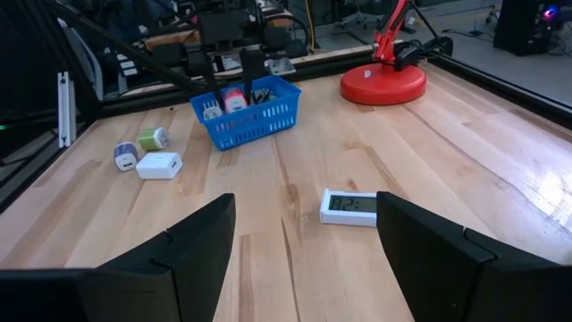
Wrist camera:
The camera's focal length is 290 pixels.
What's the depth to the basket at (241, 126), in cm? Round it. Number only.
41
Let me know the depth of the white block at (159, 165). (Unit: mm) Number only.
381
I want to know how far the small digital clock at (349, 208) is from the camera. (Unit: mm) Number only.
277
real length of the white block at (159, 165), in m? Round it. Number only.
0.06
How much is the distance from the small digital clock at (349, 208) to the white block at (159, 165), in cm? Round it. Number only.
25
